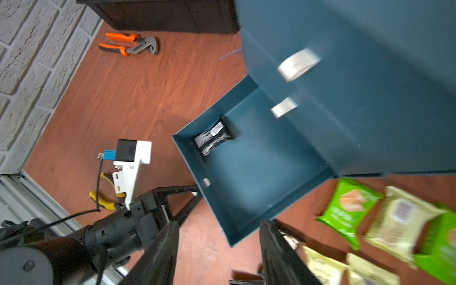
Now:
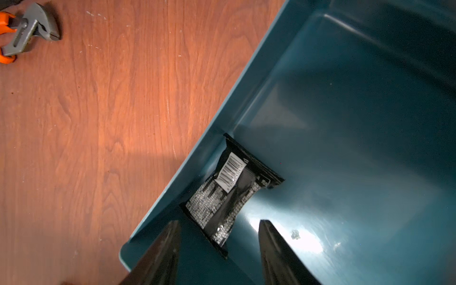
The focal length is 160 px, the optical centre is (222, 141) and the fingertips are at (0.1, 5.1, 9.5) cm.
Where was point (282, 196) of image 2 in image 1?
[234, 145]
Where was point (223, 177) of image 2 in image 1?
[213, 130]
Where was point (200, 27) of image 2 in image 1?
[222, 73]
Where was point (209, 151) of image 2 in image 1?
[211, 121]
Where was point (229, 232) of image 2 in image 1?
[209, 150]
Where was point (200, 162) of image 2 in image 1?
[206, 124]
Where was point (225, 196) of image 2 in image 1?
[212, 137]
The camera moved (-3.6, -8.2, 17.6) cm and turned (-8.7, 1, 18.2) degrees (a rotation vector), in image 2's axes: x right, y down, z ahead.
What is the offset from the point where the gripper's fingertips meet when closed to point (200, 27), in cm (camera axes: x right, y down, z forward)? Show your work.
Match in image 1: (222, 73)
Lens distortion: small, but non-square pixels can throw off triangulation
Depth ≈ 15.4 cm
Right of the camera ≈ -2.1 cm
Down from the camera ≈ -10.2 cm
Offset = (right, down, depth) − fingertips = (-2.1, -10.2, 15.4) − (0.1, 5.1, 9.5) = (-2.2, -15.3, 5.9) cm
Between the fingers? no
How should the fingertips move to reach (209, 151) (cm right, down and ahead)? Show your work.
Match in image 1: (211, 121)
Lens distortion: small, but non-square pixels can throw off triangulation
Depth ≈ 13.2 cm
Right of the camera = (x − centre x) × depth ÷ focal length = (209 − 222) × 13.2 ÷ 160 = -1.1 cm
Down from the camera = (y − centre y) × depth ÷ focal length = (151 − 141) × 13.2 ÷ 160 = 0.8 cm
Offset = (right, down, depth) − fingertips = (-1.1, 0.8, 13.2) − (0.1, 5.1, 9.5) = (-1.2, -4.3, 3.7) cm
Between the fingers? no
